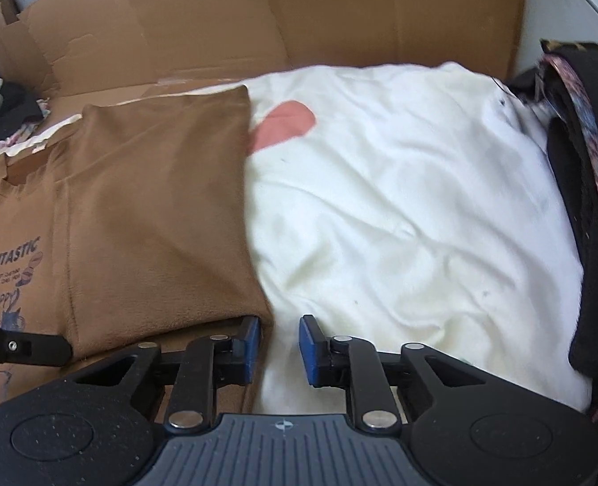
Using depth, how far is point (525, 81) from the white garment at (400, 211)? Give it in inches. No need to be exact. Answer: Approx. 5 inches
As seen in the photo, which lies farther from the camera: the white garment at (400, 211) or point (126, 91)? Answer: Point (126, 91)
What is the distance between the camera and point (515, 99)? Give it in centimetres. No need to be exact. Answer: Approx. 21 centimetres
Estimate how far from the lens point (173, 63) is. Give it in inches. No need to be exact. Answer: Approx. 15 inches
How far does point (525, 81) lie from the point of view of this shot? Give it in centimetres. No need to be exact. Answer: Approx. 16 centimetres
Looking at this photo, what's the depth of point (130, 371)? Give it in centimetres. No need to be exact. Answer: Approx. 7 centimetres
